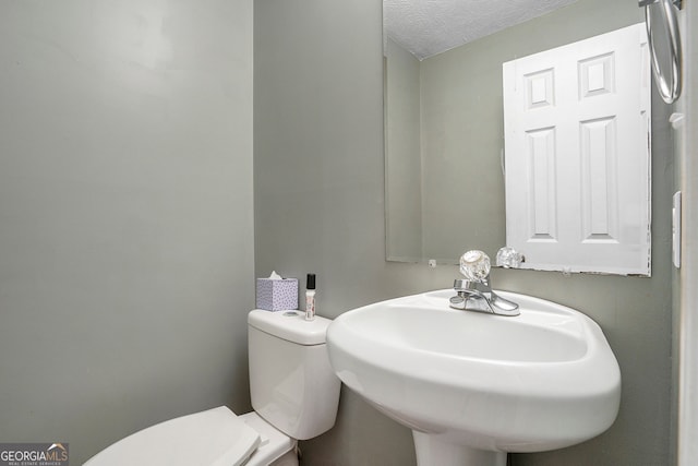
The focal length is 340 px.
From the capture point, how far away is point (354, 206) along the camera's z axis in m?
1.14

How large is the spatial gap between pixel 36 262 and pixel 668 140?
5.33 ft

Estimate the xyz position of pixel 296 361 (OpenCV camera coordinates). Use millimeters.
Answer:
(-160, 390, 1021)

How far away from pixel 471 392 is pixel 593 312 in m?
0.45

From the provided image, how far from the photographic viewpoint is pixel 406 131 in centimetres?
102

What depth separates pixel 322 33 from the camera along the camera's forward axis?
1236 mm

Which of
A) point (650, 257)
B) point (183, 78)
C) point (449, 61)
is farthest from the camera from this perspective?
point (183, 78)

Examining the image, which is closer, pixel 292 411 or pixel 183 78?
pixel 292 411

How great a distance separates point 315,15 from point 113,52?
28.6 inches

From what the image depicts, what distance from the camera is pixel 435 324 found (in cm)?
80

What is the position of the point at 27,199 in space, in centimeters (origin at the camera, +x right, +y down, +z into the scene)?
(-98, -10, 103)

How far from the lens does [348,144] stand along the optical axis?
1.15 metres

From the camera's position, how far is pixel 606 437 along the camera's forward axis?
26.5 inches

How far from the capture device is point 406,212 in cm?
102

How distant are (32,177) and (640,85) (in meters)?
1.59

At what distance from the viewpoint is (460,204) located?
3.00 ft

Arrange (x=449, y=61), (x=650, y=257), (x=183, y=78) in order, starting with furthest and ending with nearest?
(x=183, y=78), (x=449, y=61), (x=650, y=257)

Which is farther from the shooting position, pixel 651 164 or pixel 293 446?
pixel 293 446

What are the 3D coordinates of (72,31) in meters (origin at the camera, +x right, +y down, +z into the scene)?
(-0.91, -0.66, 1.11)

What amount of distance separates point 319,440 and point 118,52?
1568 millimetres

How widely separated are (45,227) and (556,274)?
1445 millimetres

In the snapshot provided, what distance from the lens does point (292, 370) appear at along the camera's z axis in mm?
1030
